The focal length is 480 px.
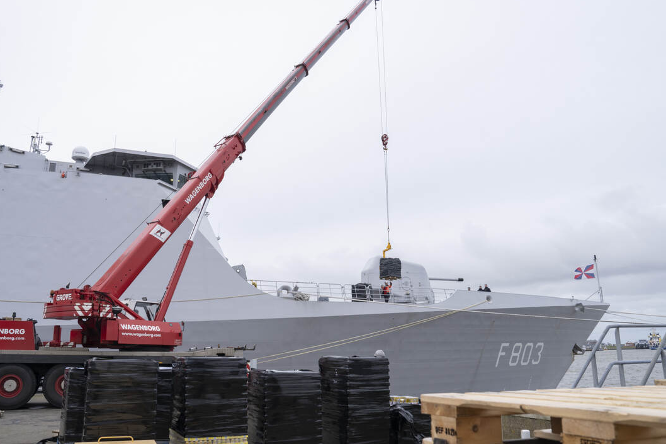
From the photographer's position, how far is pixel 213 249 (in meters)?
14.1

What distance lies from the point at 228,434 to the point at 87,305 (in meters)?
5.86

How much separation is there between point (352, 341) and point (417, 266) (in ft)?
15.2

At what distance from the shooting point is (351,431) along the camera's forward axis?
5344 mm

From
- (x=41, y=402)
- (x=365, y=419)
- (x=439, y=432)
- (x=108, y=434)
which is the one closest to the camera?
(x=439, y=432)

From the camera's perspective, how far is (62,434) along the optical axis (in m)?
5.51

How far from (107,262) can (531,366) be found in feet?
45.6

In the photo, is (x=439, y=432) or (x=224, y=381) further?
(x=224, y=381)

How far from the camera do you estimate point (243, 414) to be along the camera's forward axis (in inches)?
195

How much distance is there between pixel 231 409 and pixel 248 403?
898 mm

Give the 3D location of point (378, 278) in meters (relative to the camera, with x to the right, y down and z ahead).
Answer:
(1.62, 2.05, 17.36)

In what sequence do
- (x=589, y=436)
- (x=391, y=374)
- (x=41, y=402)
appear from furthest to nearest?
(x=391, y=374)
(x=41, y=402)
(x=589, y=436)

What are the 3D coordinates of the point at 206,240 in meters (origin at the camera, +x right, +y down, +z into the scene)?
(-3.79, 0.57, 14.08)

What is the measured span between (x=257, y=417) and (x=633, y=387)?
12.1 feet

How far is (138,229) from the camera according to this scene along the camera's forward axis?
14.3m

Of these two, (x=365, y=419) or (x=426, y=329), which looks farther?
(x=426, y=329)

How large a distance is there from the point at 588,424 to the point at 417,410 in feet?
15.0

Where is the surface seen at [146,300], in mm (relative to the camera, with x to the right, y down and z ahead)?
(-5368, 2256, 13419)

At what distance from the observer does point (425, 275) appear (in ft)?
57.0

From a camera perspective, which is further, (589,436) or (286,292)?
(286,292)

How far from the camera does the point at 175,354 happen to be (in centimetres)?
1037

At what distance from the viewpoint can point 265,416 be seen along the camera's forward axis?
16.4 ft

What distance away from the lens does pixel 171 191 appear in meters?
15.5
